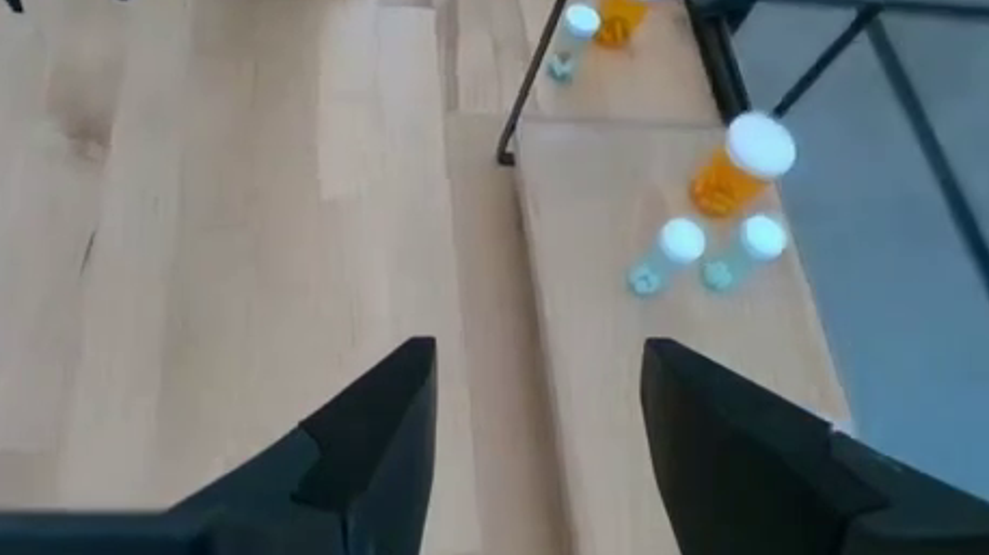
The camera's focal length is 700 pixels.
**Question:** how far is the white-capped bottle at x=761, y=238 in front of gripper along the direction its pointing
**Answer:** Close to 11.6in.

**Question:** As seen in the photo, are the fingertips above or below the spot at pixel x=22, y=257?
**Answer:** The fingertips appear below the spot at pixel x=22, y=257 in the photo.

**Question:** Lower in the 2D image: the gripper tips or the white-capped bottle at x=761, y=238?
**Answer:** The gripper tips are lower in the 2D image.

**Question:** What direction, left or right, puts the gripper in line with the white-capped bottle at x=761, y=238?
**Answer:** Right, that's it.

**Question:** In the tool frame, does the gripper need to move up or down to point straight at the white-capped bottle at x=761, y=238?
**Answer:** It's down in the gripper's frame.

